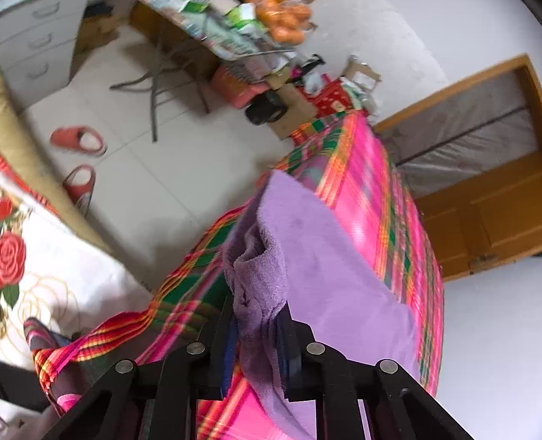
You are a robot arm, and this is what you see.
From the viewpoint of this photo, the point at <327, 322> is 19.2 cm away.
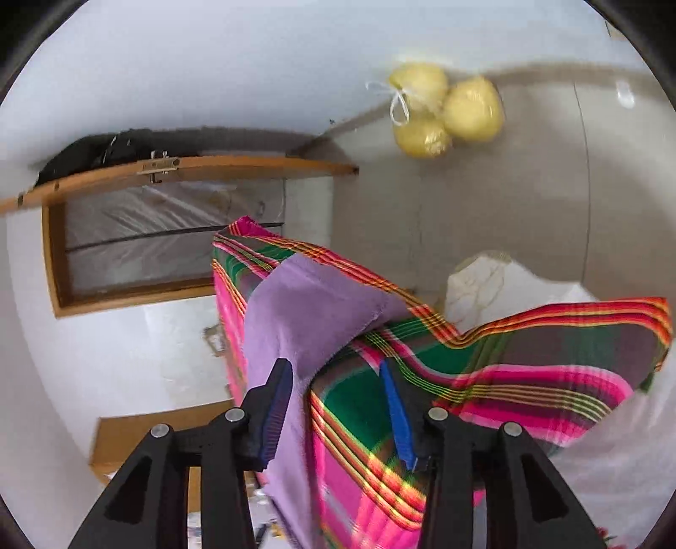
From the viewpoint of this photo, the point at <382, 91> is 70.1 cm away.
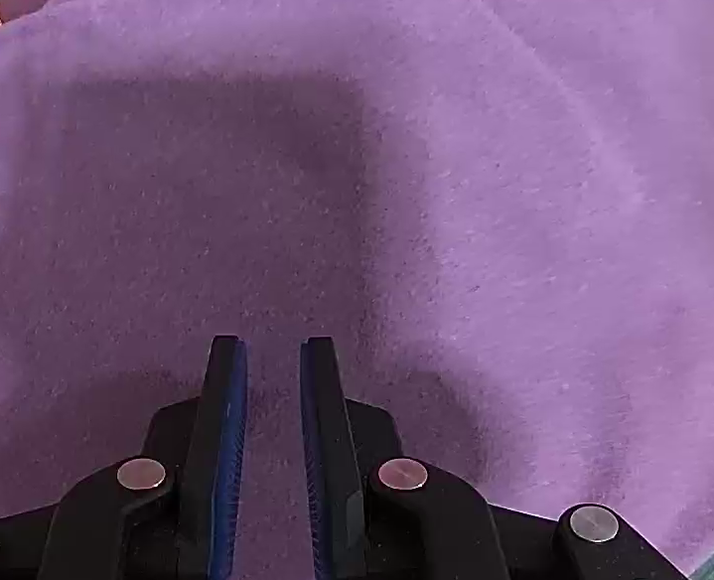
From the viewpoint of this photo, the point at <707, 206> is 16.8 cm away.
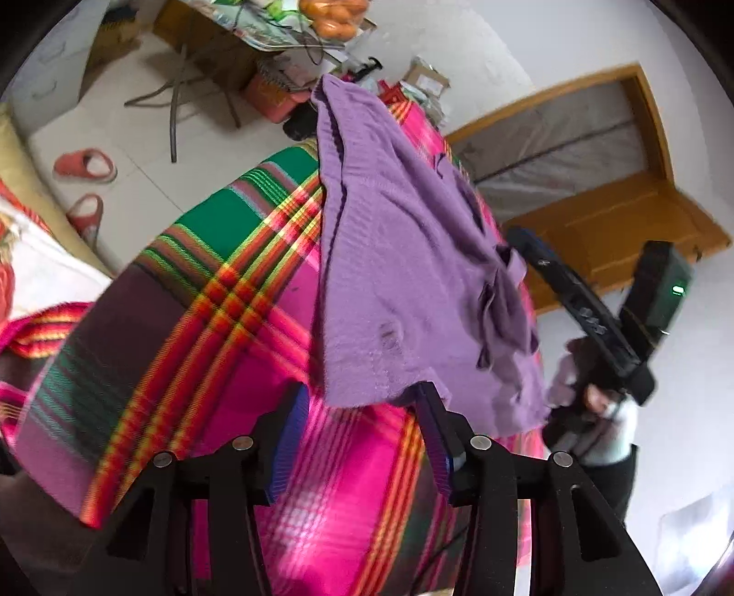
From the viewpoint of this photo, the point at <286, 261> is 14.1 cm away.
